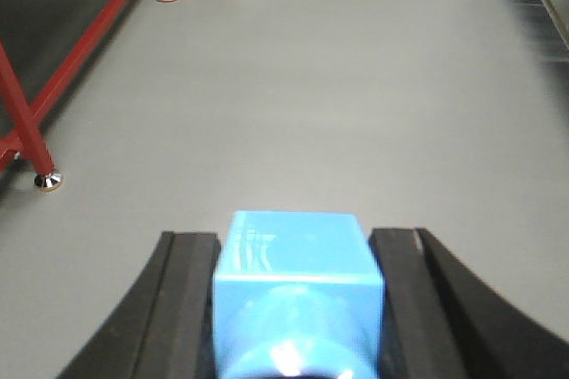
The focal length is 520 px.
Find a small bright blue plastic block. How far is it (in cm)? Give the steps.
Pixel: (300, 288)
Endpoints: (213, 302), (382, 304)
Size in pixels = sqrt((382 - 213)^2 + (304 - 302)^2) = 169 px
Physical size ≈ 3.1 cm
Depth = focal length * physical size / size in pixels = 520 * 3.1 / 169 = 9.5 cm
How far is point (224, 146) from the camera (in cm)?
169.5
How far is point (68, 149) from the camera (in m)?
1.672
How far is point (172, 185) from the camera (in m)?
1.570
